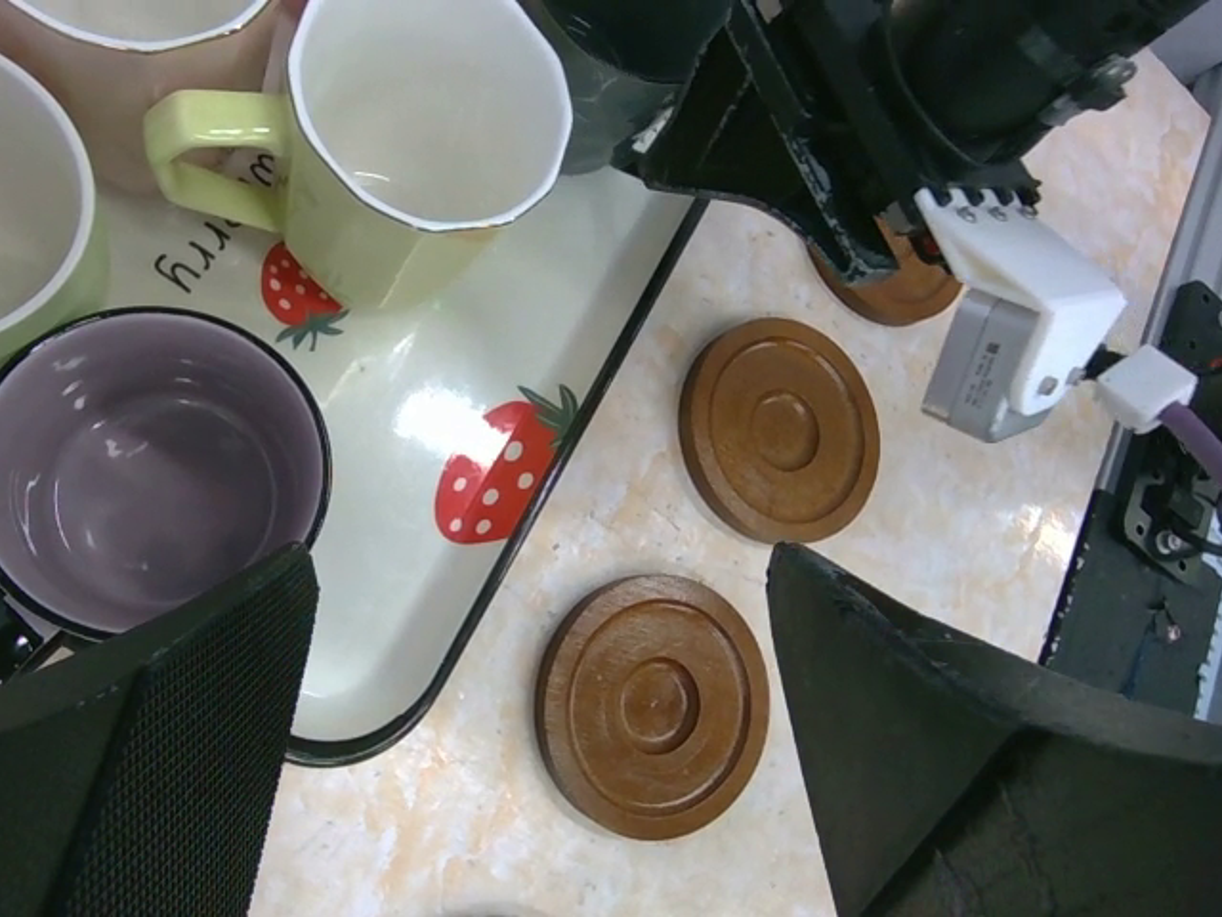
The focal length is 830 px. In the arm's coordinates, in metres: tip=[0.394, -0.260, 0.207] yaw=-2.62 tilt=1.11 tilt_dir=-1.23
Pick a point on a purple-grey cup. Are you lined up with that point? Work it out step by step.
Purple-grey cup: at (147, 467)
Where the gripper would land if lowered vertically: (379, 600)
Offset right in the image: about -0.084 m
Offset up in the image: about 0.044 m
Image right, in the arm's axes = (cos(yaw), sin(yaw)) = (cos(-2.62), sin(-2.62)) = (-0.867, -0.498)
Image up, in the arm's axes = (-sin(yaw), cos(yaw)) = (0.498, -0.867)
Move = offset right * image right + offset up * image up = -0.084 * (-0.867, -0.498) + 0.044 * (0.498, -0.867) = (0.095, 0.004) m
Goal = tip + move = (0.394, -0.260) + (0.095, 0.004) = (0.489, -0.256) m
Length of the move = sqrt(0.095^2 + 0.004^2) = 0.095 m
Lined up (within 0.02 m)? 0.095 >= 0.02, so no
